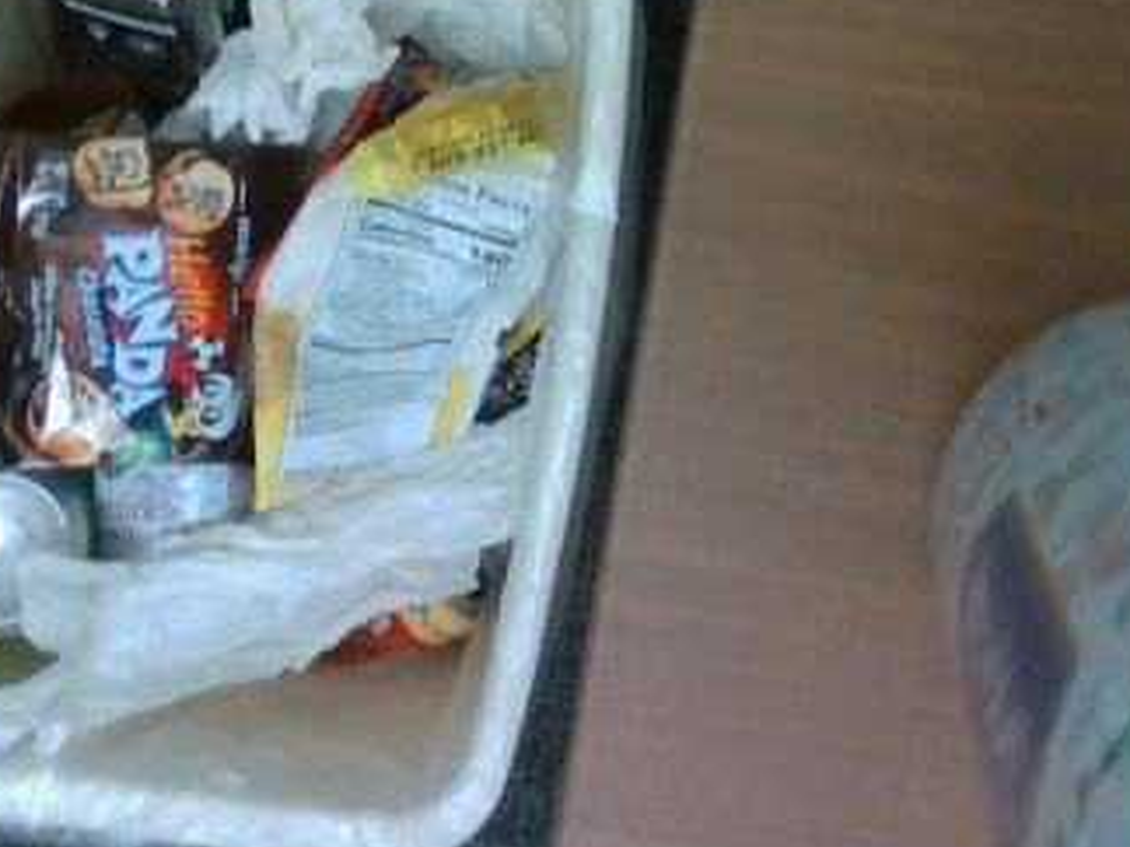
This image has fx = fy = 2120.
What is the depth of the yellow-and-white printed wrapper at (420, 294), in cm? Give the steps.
True span ≈ 8.7 cm
Edges: (260, 294), (544, 294)
Span in pixels = 544 - 260 = 284 px
Distance from the camera = focal length × true span / span in pixels = 2120 × 8.7 / 284 = 64.9 cm
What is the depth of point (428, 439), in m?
0.70
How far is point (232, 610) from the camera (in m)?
0.68
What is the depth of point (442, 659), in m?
0.72
